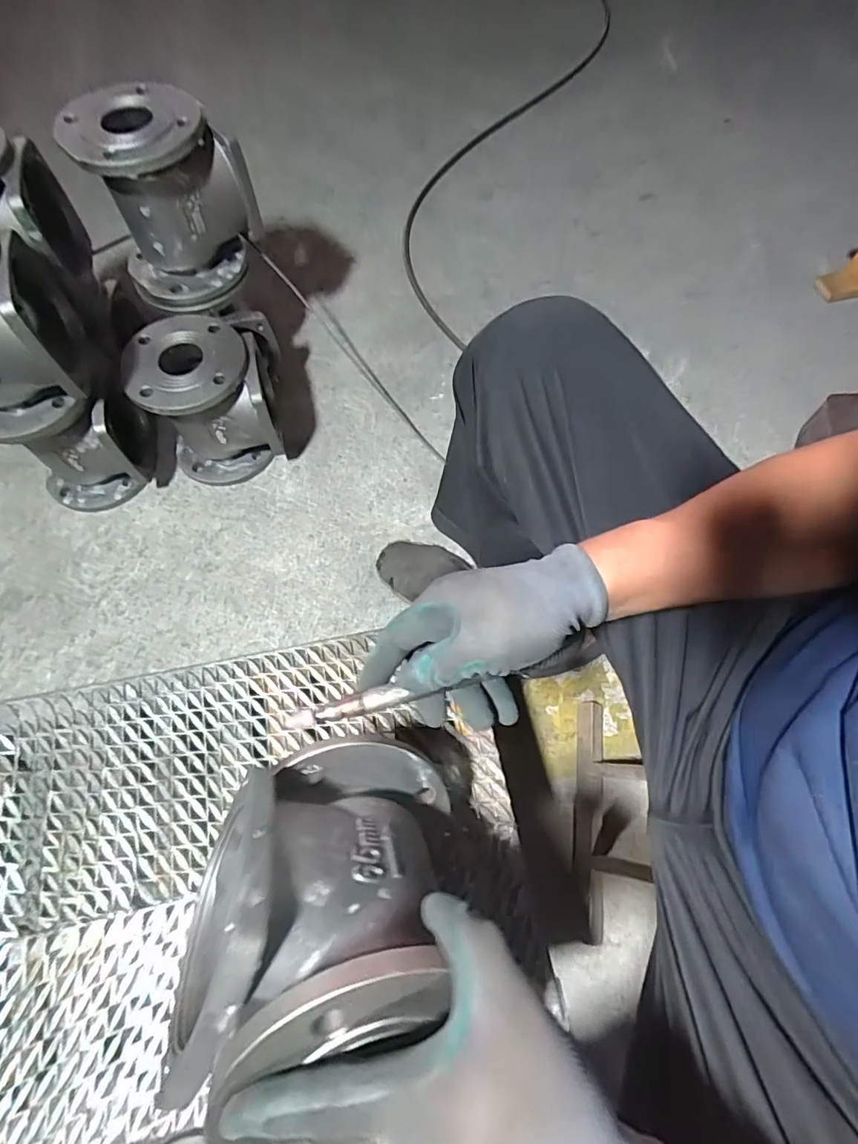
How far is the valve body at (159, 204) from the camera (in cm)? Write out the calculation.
Edge pixels: (100, 88), (221, 305)
Physical size: about 33.4 cm
Apparent size = sqrt((221 - 100)^2 + (305 - 88)^2) = 248 px
Focal length: about 530 px
Depth = focal length * physical size / apparent size = 530 * 33.4 / 248 = 71.4 cm
